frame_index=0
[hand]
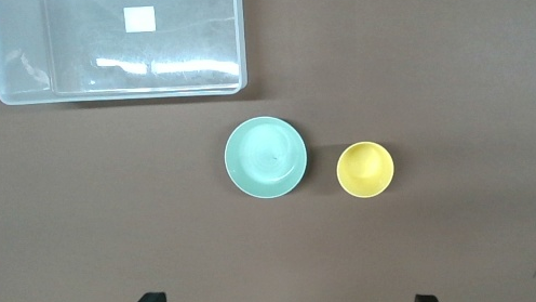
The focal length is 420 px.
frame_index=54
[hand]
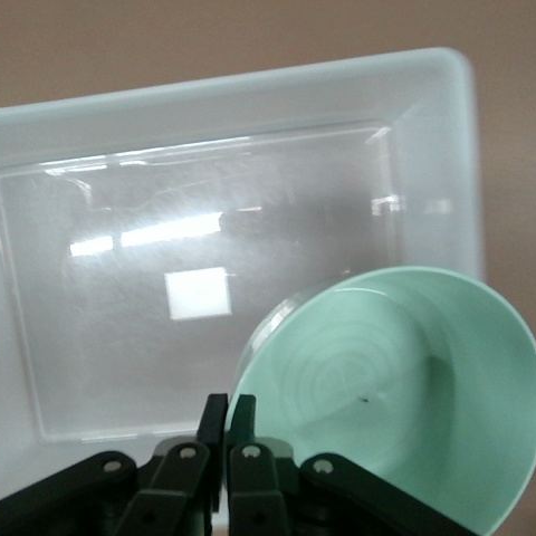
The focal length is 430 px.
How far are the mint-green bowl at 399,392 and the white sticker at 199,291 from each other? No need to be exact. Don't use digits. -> Eighteen centimetres.
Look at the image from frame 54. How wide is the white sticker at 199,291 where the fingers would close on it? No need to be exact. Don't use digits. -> Five centimetres.
